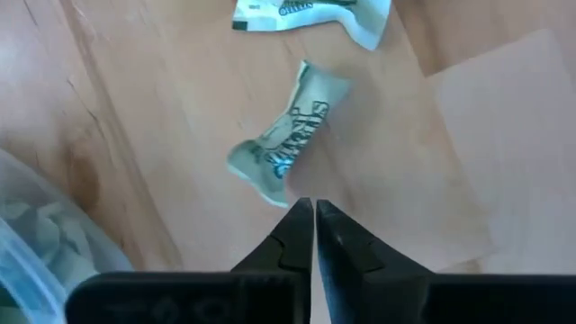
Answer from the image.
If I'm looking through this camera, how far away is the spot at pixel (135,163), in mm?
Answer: I'd estimate 131 millimetres.
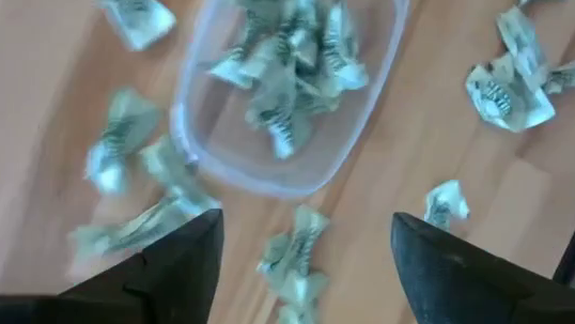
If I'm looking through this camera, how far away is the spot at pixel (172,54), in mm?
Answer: I'd estimate 208 millimetres.
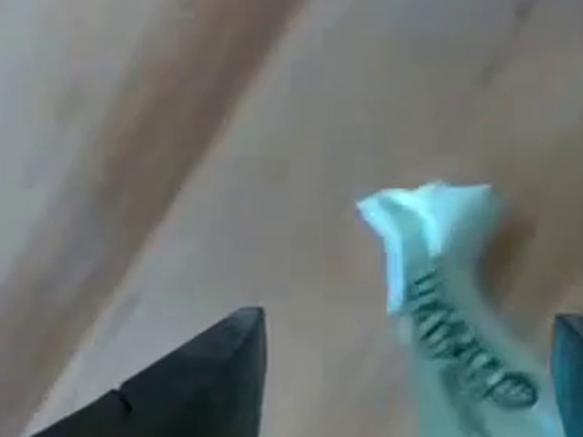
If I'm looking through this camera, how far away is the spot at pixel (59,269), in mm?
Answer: I'd estimate 126 millimetres.
